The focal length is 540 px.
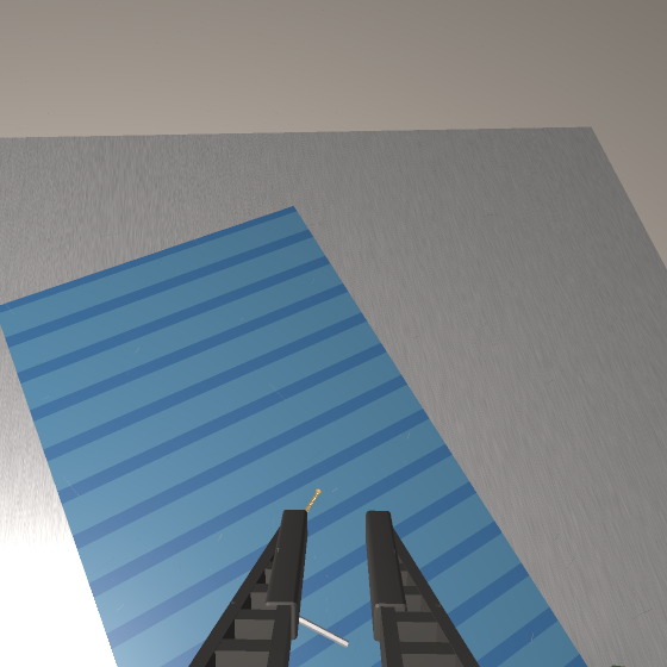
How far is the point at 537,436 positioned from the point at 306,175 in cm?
33.4

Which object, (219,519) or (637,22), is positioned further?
(637,22)

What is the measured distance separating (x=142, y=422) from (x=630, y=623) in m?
0.39

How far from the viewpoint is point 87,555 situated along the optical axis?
0.37 m

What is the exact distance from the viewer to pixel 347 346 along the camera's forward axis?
0.47 metres

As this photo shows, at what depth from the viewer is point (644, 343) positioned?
20.33 inches

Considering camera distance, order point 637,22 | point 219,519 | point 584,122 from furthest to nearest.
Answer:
point 637,22, point 584,122, point 219,519

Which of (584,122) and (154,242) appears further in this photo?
(584,122)

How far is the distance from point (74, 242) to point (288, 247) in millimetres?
190

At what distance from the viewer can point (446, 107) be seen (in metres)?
1.57

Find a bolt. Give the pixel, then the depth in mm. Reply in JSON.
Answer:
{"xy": [312, 500], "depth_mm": 403}

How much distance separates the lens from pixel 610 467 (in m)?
0.45

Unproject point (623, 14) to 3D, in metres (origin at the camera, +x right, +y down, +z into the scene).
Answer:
(1.033, -1.135, 1.936)

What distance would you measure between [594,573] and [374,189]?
0.39 meters

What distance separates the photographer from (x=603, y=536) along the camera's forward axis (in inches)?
16.73

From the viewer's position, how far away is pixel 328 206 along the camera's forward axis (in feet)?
1.78

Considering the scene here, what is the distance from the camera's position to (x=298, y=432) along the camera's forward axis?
42.9 cm

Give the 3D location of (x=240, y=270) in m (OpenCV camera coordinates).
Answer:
(-0.084, -0.056, 0.491)
